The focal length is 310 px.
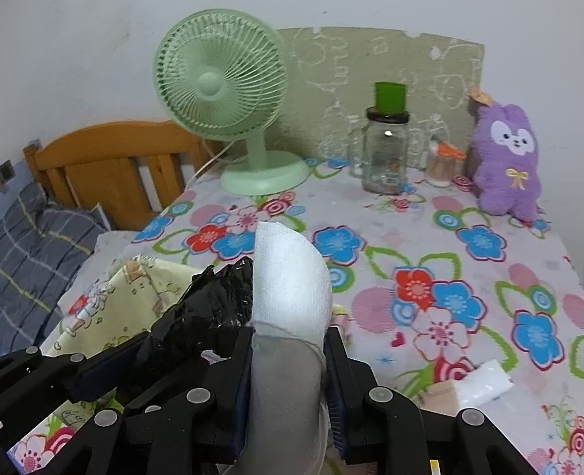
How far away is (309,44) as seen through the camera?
52.0cm

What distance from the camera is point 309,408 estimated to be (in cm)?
8.1

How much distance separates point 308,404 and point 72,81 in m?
1.083

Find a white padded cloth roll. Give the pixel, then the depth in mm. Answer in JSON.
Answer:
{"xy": [291, 342], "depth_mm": 89}

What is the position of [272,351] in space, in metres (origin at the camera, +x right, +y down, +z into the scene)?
(-0.006, 0.035, 0.091)

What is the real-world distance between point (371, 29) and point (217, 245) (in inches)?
19.03

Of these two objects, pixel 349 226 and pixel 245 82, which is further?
pixel 349 226

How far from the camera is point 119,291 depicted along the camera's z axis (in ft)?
0.784

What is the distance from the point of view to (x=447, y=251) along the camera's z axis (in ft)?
1.255

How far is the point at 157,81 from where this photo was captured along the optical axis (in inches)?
16.40

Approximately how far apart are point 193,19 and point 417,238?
450 millimetres

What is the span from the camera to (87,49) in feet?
2.015

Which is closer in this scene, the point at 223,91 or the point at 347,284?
the point at 347,284

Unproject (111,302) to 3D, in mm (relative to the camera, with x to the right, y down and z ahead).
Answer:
(-158, 55, 231)

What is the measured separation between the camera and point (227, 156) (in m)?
0.707

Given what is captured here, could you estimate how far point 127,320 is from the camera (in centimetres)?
24.7

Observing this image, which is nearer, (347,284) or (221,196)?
(347,284)

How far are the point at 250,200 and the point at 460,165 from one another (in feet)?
1.421
